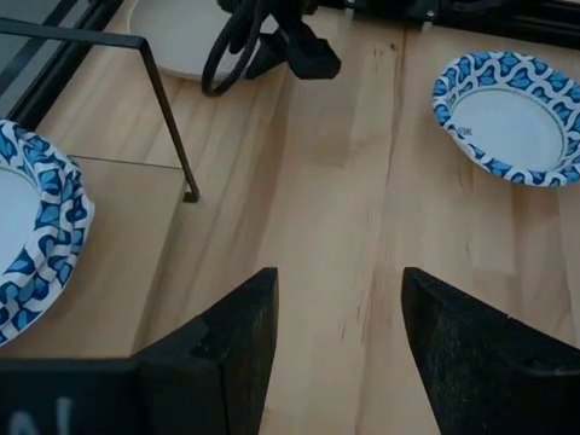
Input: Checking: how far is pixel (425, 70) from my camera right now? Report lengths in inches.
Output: 19.4 inches.
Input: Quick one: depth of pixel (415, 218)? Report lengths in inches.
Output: 15.4 inches.
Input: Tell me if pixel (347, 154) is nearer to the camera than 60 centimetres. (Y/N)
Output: Y.
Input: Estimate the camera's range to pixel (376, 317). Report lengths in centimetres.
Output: 34.4 centimetres.
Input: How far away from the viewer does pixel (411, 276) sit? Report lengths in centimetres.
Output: 9.9 centimetres.
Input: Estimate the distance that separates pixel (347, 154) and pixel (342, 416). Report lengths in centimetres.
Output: 25.9 centimetres.
